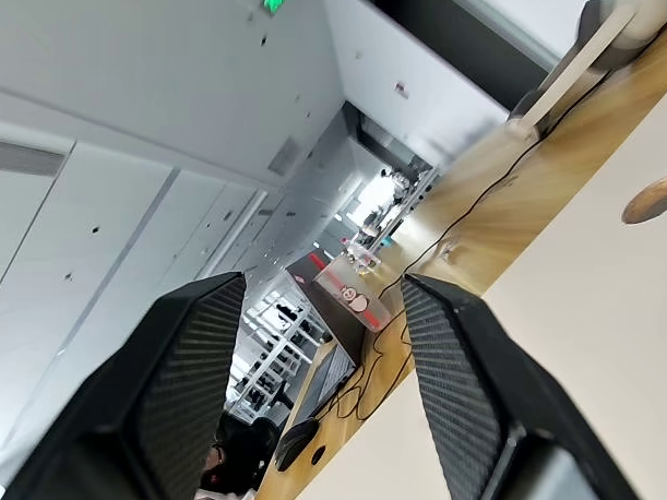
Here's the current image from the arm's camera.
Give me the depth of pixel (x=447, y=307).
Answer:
Around 73 millimeters
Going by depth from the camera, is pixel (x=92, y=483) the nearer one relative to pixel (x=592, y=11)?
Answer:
Yes
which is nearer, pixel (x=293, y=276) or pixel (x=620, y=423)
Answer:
Pixel (x=620, y=423)
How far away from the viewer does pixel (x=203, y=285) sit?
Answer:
Around 84 millimeters
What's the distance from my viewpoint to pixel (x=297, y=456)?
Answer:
Around 590 millimeters
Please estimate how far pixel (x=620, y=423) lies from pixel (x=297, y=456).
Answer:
Around 565 millimeters
